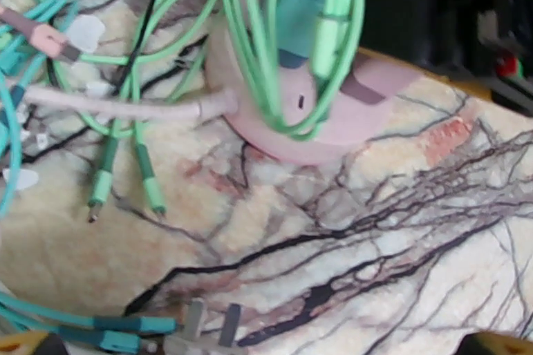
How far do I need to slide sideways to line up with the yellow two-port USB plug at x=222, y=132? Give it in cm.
not found
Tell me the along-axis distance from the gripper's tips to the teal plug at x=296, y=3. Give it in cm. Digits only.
11.9
